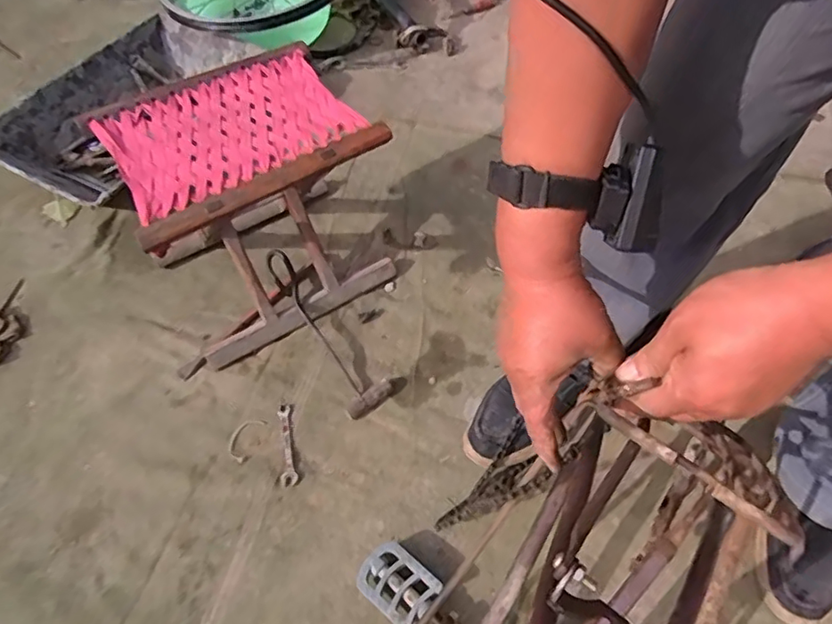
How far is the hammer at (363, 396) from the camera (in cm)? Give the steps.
Edges: (277, 249), (368, 413)
Actual span parallel to the image plane ~ 28.5 cm
Apparent span = sqrt((368 - 277)**2 + (413 - 249)**2) = 188 px
Focal length ~ 580 px
Depth = focal length * actual span / apparent span = 580 * 28.5 / 188 = 87.9 cm
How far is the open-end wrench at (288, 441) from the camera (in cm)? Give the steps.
Edges: (287, 403), (288, 488)
Actual span parallel to the image plane ~ 11.7 cm
Apparent span = sqrt((288 - 287)**2 + (488 - 403)**2) = 85 px
Depth = focal length * actual span / apparent span = 580 * 11.7 / 85 = 79.8 cm
